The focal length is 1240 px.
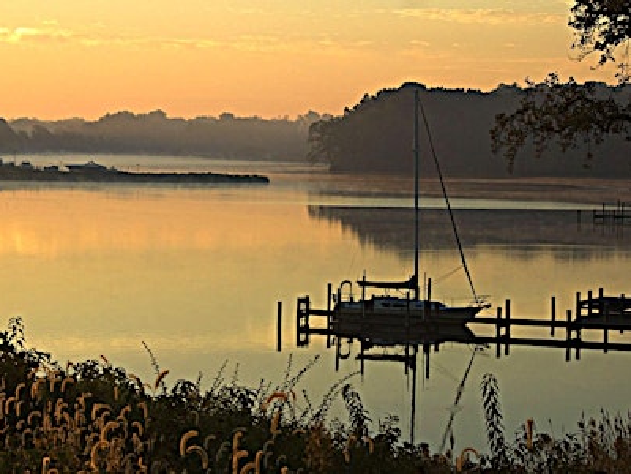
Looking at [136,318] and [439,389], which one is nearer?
[439,389]

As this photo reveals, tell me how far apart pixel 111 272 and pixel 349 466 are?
52.7m

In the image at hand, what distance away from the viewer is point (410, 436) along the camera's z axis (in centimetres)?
2699

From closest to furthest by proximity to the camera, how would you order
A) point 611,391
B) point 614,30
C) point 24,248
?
point 614,30 < point 611,391 < point 24,248

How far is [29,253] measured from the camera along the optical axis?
243 ft

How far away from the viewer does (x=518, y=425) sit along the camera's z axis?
28.4m

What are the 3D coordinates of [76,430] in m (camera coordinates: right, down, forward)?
(-2.00, 1.62, 10.30)

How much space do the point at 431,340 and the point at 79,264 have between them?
29420 millimetres

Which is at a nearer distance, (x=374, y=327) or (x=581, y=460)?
(x=581, y=460)

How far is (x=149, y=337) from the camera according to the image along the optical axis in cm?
4071

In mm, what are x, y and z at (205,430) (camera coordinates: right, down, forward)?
(-1136, 2002, 12770)

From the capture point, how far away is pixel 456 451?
25.3 meters

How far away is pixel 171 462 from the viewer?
37.5 feet

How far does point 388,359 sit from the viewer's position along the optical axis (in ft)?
131

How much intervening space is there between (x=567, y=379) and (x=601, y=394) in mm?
2061

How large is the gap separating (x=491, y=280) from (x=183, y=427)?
49.6 metres

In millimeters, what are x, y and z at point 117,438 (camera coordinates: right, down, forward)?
(-1781, 1810, 11072)

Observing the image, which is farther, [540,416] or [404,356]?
[404,356]

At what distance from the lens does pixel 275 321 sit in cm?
4569

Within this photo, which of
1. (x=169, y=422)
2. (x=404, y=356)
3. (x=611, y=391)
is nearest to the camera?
(x=169, y=422)

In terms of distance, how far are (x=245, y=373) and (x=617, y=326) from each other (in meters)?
13.9

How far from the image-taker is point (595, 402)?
3237cm

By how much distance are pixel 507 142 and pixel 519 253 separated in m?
49.3
